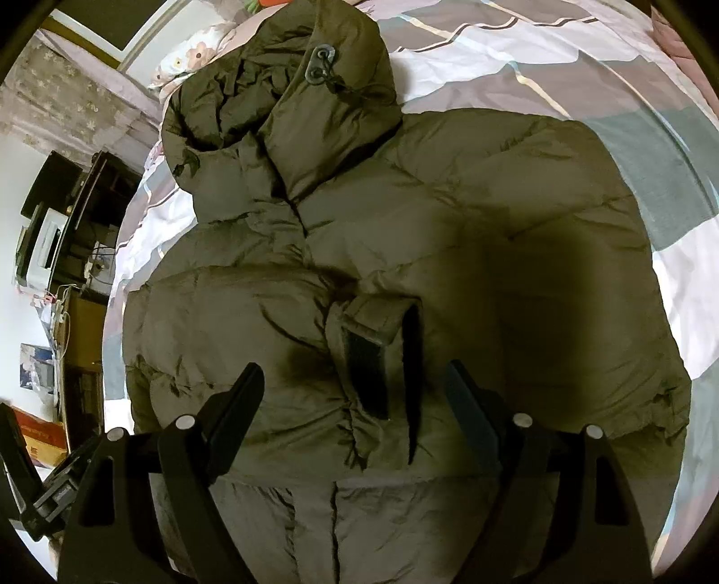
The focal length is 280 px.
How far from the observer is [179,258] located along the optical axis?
0.317 meters

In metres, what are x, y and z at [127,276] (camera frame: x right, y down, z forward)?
(-0.534, -0.039, 0.479)

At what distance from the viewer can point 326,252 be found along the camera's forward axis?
0.748 feet

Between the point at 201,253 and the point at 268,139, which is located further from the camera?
the point at 201,253

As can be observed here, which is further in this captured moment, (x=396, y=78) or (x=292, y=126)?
(x=396, y=78)

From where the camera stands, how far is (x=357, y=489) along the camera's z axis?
17.1 cm

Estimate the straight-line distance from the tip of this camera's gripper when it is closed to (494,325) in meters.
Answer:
0.079

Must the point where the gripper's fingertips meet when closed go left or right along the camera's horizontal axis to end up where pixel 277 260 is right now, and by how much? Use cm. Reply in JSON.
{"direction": "left", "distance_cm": 7.6}

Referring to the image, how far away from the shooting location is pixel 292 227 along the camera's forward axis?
0.251 m

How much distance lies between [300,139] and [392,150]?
85mm

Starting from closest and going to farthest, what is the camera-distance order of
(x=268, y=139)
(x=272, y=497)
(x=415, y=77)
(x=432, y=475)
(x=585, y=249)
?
(x=585, y=249) < (x=432, y=475) < (x=272, y=497) < (x=268, y=139) < (x=415, y=77)

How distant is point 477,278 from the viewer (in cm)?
14.8

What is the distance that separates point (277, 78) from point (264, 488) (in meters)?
0.444

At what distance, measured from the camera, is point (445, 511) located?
13.8 cm

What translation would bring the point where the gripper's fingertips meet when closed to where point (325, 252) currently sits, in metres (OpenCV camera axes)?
(-0.028, -0.070, 0.099)

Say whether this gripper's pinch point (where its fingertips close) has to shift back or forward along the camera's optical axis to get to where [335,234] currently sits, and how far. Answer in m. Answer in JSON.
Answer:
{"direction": "forward", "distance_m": 0.101}

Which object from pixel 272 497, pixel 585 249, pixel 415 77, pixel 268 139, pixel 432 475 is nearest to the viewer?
pixel 585 249

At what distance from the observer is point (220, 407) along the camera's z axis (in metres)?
0.080

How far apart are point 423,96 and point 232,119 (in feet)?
0.804

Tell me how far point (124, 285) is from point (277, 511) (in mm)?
588

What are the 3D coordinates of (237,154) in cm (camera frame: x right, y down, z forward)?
(-12.4, -14.3, 24.0)

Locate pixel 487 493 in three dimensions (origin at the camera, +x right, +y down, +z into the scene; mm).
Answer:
(89, 136, 134)

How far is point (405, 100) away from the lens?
0.270 metres

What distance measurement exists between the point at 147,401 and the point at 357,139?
1.188 feet

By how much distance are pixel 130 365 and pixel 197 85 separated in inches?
15.55

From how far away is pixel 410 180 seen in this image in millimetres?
214
